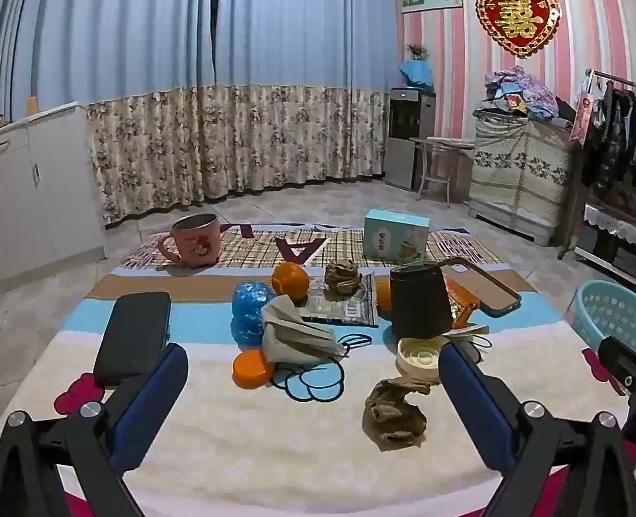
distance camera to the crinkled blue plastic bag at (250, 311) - 325 mm
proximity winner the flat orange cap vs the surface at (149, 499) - The surface at (149, 499)
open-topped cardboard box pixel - Can't see any open-topped cardboard box
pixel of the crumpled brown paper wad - (393, 413)
